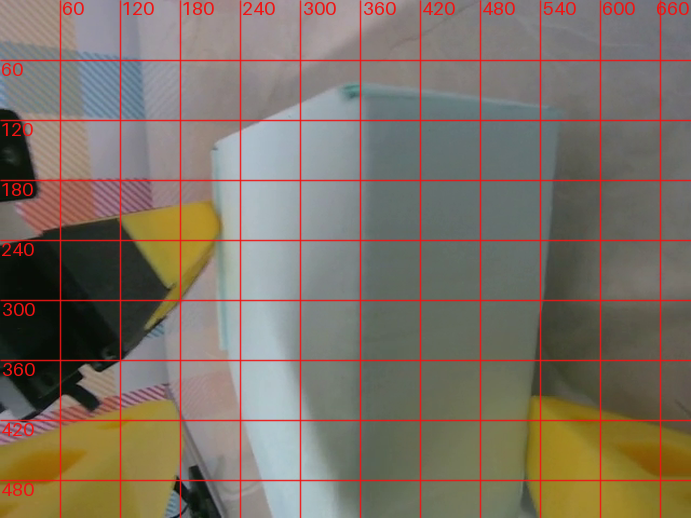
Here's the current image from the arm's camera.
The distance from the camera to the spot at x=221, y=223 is 19.7 centimetres.
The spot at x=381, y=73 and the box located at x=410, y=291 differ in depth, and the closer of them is the box located at x=410, y=291.
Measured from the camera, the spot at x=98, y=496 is 6.5 centimetres away.
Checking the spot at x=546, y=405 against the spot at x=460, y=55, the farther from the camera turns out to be the spot at x=460, y=55.
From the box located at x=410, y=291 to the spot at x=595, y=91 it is 6.3 centimetres.
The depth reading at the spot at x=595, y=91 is 9.0 centimetres.
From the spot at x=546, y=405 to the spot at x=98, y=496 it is 8.1 centimetres.
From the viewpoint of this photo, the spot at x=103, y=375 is 67.2 centimetres away.
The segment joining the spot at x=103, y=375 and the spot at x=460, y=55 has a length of 73.1 centimetres.
